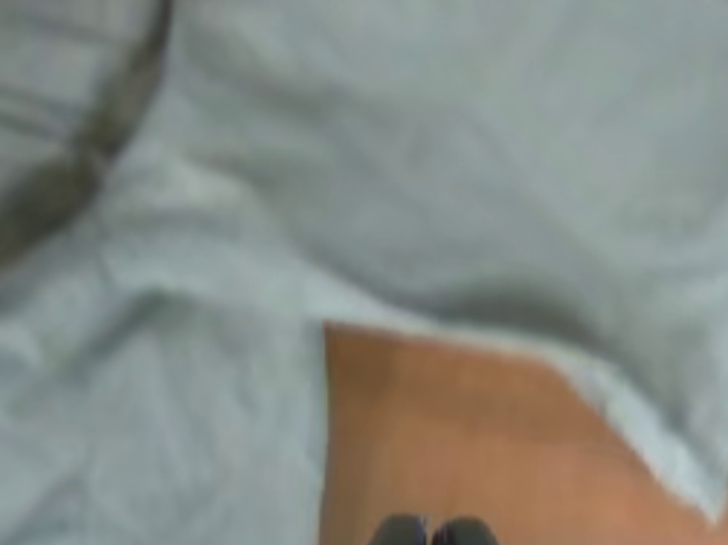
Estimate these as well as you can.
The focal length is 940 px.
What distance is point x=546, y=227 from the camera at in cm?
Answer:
42.8
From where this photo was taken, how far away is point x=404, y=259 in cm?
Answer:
40.3
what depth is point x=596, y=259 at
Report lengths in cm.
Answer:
42.3
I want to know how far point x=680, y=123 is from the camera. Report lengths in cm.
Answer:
43.2
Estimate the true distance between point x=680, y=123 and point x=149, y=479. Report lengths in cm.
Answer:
28.2
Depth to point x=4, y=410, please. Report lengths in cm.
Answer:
37.0
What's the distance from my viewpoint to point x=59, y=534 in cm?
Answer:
37.7
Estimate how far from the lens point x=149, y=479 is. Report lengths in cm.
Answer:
38.2
